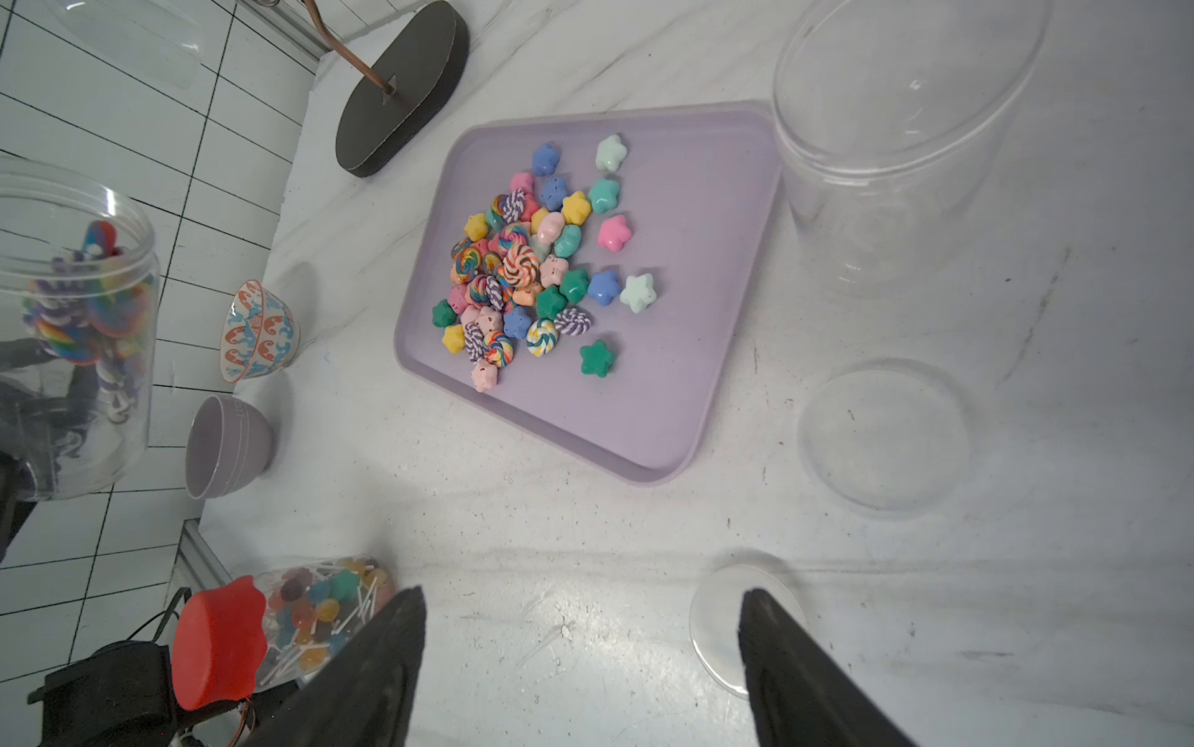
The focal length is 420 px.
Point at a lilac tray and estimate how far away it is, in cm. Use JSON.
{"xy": [698, 175], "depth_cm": 27.1}
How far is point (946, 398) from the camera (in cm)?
19.0
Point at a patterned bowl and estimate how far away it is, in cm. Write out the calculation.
Position in the image: (259, 343)
Opposite edges: (259, 283), (259, 375)
Size in the image = 375 - 283 = 92 px
Physical size ≈ 11.0 cm
Depth = focal length * physical size / size in the image = 420 * 11.0 / 92 = 50.2 cm
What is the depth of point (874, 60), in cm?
12.7
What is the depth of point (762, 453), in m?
0.228
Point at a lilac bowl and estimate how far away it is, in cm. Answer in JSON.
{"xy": [230, 442], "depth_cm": 47.2}
